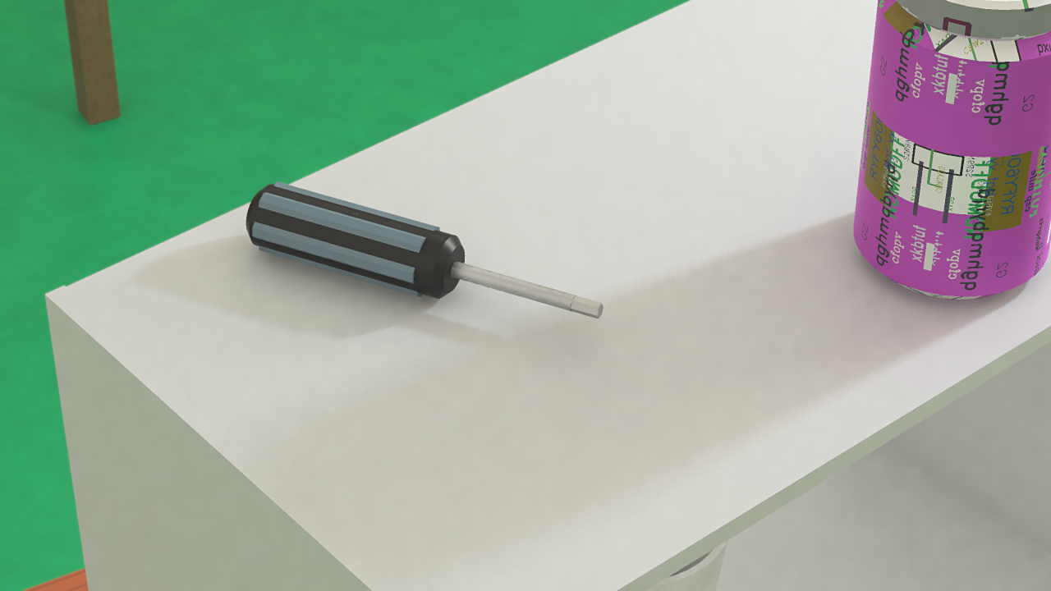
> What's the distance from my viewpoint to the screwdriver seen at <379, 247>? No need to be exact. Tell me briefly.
860 mm or so.
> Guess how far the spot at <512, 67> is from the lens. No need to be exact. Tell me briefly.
That's 3455 mm.
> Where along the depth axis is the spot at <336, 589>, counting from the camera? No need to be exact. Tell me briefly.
Close to 777 mm.
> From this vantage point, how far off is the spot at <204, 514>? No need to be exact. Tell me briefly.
It's about 837 mm away.
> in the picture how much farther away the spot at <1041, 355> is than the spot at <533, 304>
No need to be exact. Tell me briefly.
Roughly 201 mm farther from the camera.
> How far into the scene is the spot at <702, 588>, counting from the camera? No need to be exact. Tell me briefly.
980 mm from the camera.
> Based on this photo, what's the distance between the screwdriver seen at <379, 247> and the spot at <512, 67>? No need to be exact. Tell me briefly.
The distance is about 2612 mm.
